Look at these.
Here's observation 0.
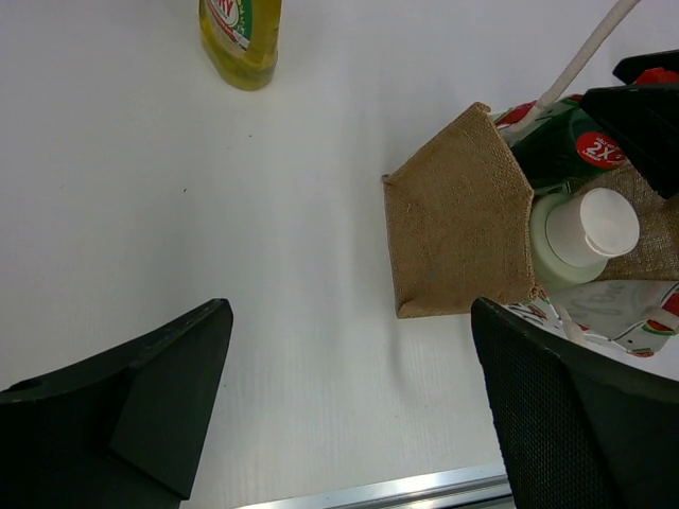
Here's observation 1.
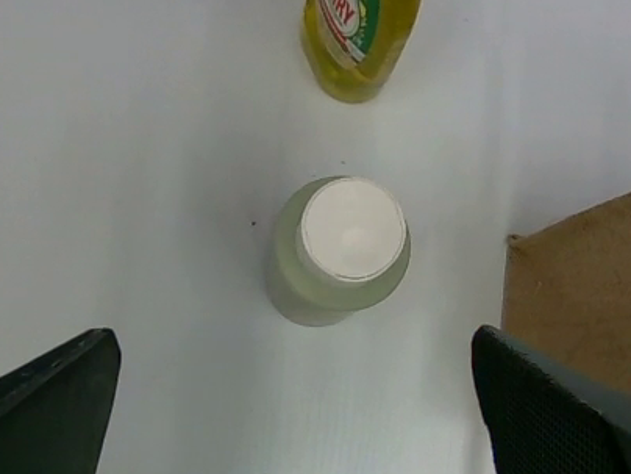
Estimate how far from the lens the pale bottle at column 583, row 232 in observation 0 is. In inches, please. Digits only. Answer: 10.5
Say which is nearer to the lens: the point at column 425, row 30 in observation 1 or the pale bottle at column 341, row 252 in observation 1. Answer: pale bottle at column 341, row 252 in observation 1
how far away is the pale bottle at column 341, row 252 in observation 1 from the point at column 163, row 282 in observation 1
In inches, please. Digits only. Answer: 7.2
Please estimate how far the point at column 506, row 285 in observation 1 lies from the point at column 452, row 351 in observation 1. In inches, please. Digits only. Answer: 2.4
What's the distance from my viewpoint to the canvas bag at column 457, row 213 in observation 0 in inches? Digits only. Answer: 12.0
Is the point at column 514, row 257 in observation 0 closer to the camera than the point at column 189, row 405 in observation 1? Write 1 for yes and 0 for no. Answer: 1
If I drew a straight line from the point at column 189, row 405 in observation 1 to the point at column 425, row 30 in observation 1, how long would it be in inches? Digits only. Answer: 12.9
